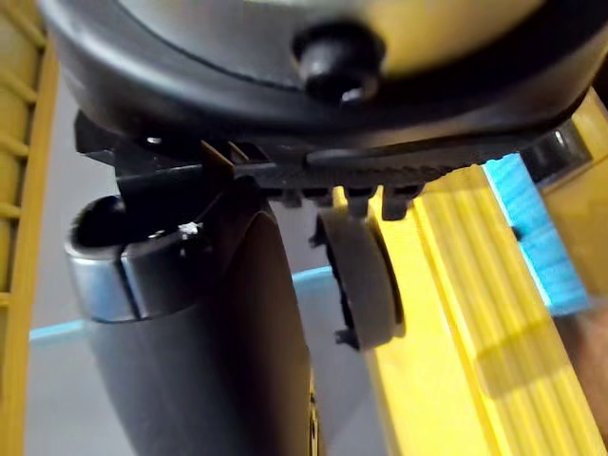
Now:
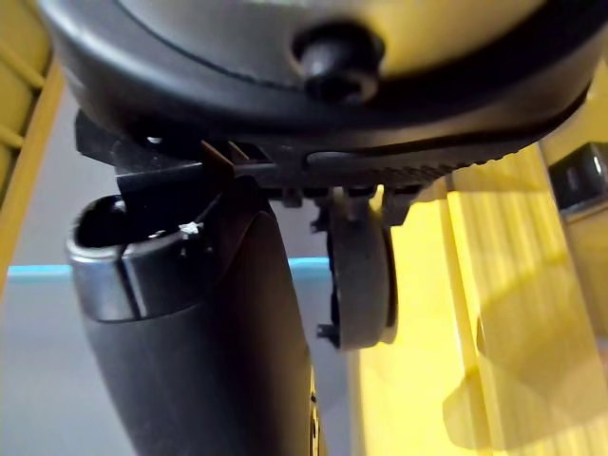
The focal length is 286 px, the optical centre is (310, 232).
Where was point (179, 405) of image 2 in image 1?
on the gripper
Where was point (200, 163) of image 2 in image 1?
on the gripper
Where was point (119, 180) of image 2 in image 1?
on the gripper
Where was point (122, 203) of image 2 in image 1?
on the gripper
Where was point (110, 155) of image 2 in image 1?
on the gripper
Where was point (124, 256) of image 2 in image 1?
on the gripper
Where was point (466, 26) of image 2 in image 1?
on the gripper
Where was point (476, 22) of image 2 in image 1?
on the gripper
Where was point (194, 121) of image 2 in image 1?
on the gripper
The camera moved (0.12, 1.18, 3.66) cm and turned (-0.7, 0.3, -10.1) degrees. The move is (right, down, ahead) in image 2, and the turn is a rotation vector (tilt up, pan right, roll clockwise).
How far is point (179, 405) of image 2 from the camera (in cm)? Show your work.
In image 1: it moves with the camera, so can't triangulate
Depth by eye: about 5.0 cm
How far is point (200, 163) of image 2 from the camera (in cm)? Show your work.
In image 1: it moves with the camera, so can't triangulate
Depth by eye: about 5.9 cm
